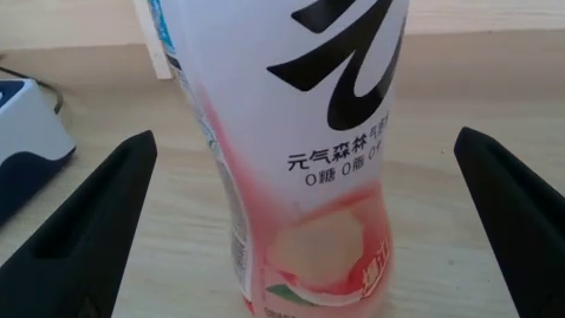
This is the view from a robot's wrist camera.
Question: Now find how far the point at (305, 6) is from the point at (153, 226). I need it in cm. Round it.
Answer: 20 centimeters

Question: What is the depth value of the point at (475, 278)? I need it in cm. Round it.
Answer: 19 centimeters

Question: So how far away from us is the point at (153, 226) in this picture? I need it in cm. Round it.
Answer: 24 centimeters

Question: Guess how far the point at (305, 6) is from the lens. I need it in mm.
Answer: 73 millimeters

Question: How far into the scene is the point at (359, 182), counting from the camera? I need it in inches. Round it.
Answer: 4 inches

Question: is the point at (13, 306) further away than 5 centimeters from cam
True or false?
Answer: true

